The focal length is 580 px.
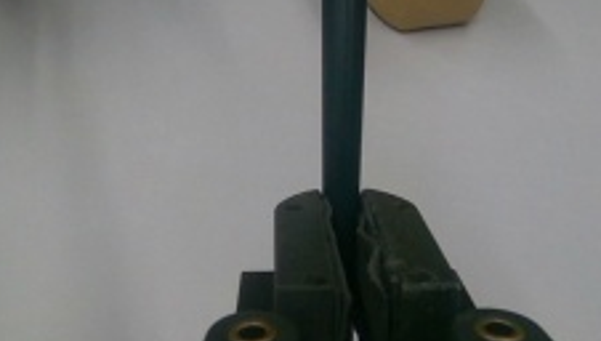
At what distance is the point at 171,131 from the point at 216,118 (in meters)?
0.02

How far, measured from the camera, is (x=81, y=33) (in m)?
0.30

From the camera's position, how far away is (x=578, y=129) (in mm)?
282

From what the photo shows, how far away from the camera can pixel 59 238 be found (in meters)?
0.22

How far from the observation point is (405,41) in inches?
12.49

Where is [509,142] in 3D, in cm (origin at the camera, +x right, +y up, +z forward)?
(9.7, 1.3, 27.2)

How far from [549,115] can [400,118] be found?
7.5 centimetres

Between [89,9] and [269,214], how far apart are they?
0.17 metres

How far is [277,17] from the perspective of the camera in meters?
0.32

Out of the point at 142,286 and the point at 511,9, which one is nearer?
the point at 142,286

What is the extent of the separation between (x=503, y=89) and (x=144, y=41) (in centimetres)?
18.5

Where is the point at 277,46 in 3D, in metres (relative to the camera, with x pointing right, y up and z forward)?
(-0.012, 0.064, 0.306)

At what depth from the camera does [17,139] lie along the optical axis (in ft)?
0.82

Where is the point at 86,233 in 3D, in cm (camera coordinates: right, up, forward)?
(-8.3, -2.4, 22.2)

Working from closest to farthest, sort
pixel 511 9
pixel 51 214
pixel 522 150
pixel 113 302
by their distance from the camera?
pixel 113 302 < pixel 51 214 < pixel 522 150 < pixel 511 9

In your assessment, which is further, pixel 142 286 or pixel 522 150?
pixel 522 150

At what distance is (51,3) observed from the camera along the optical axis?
12.42 inches

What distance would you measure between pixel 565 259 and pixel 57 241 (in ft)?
0.66

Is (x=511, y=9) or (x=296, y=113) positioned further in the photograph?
(x=511, y=9)

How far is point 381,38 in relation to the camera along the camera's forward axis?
31.7 centimetres

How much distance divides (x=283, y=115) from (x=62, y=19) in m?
0.13

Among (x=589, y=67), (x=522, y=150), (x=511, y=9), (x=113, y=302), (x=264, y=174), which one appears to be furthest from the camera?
(x=511, y=9)

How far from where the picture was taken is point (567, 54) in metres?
0.32
